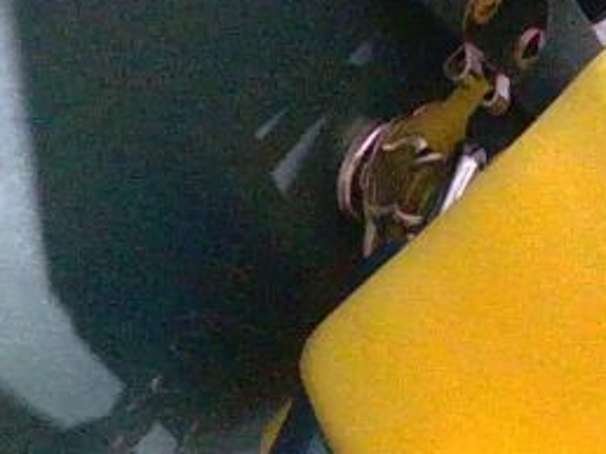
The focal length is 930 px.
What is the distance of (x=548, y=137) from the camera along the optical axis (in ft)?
0.249

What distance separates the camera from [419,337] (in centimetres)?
8.0

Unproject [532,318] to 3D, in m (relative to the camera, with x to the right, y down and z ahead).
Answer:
(0.018, 0.007, 0.074)

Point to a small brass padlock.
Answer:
[414, 165]

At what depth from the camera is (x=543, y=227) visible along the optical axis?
7.4 centimetres

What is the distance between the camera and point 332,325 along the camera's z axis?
3.34 inches

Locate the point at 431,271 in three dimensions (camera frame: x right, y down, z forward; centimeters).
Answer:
(1.1, 0.4, 8.0)

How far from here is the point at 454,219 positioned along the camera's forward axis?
0.262 feet

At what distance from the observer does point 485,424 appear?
75 millimetres

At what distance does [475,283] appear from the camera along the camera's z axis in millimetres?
77

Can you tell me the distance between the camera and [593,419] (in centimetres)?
7.0
